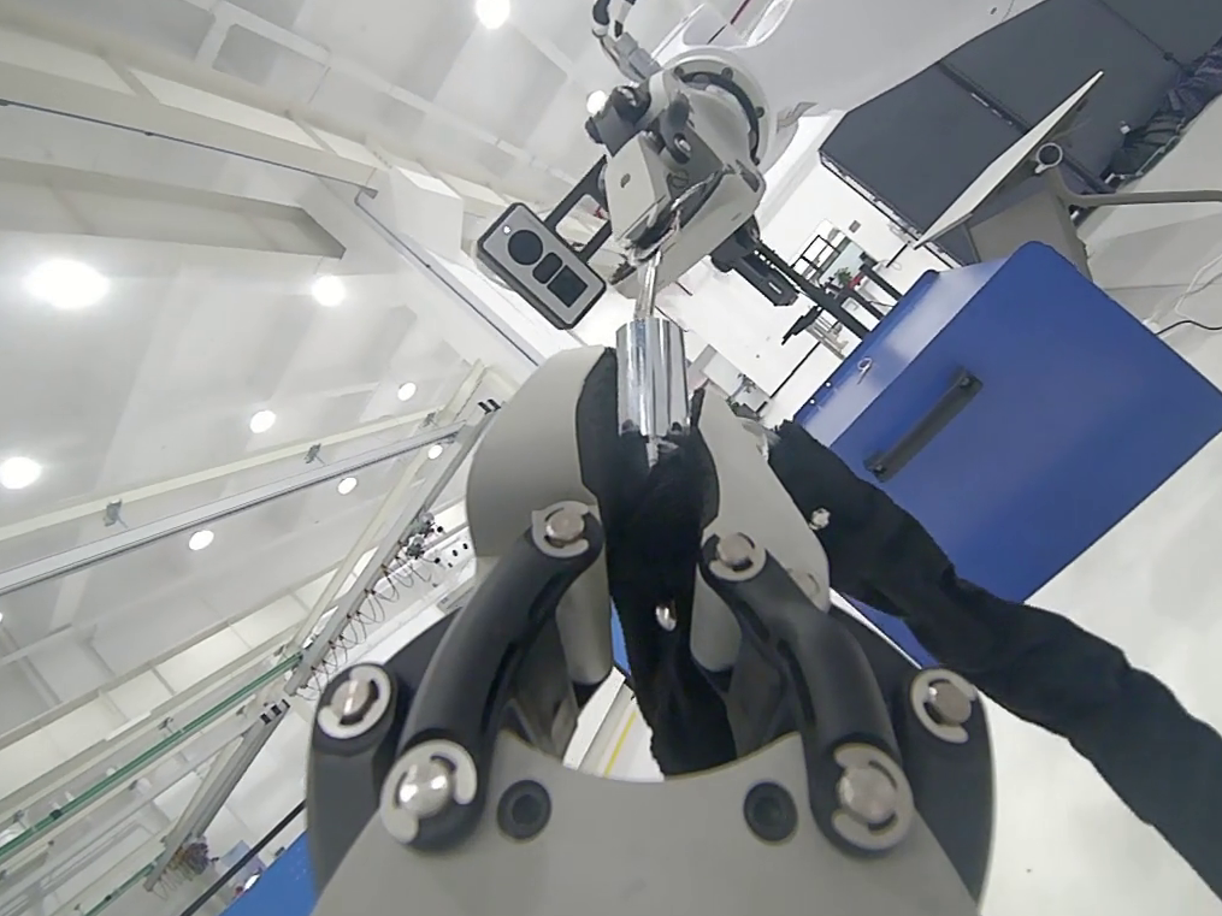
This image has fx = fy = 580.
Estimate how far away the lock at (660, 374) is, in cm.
12.6
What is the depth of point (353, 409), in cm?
599.1
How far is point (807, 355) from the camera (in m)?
7.435
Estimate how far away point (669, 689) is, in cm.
10.8
